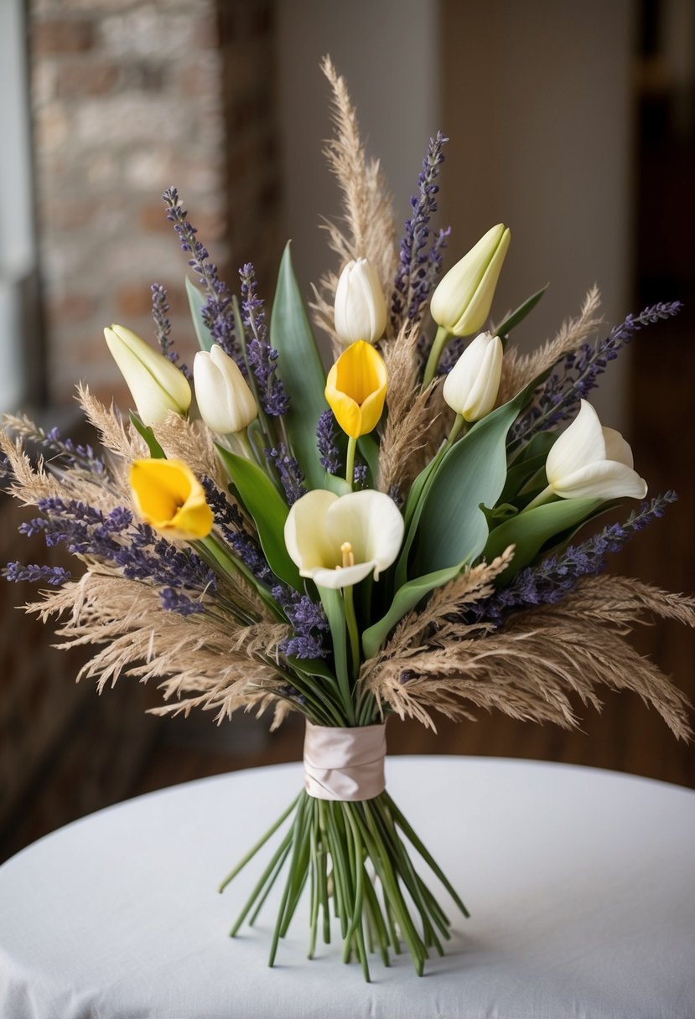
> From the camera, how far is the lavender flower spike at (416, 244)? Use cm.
116 cm.
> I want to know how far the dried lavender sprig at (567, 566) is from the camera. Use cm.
112 cm.
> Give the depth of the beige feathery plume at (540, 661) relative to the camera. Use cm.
114 cm.
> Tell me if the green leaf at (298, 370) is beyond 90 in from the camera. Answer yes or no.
No.
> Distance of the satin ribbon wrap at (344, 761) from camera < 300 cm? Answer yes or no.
Yes.
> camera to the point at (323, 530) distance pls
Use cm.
109 cm.
